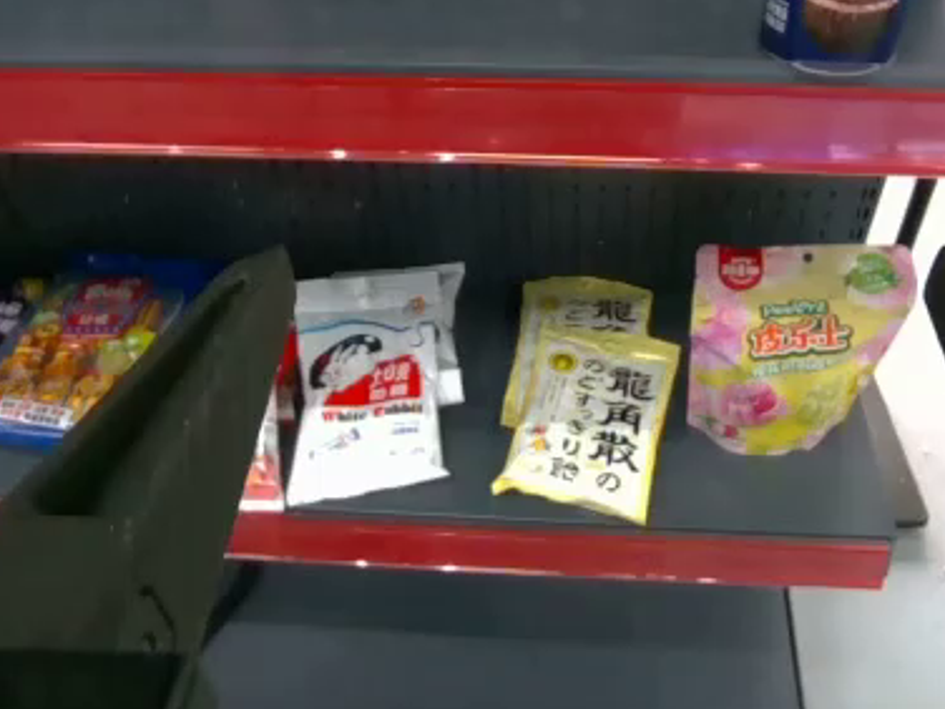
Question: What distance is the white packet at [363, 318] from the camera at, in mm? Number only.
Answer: 777

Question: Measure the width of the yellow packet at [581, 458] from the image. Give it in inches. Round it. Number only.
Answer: 5

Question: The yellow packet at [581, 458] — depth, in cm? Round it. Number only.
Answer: 70

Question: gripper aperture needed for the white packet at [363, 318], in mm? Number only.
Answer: 115

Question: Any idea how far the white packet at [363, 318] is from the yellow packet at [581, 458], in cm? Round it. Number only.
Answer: 24

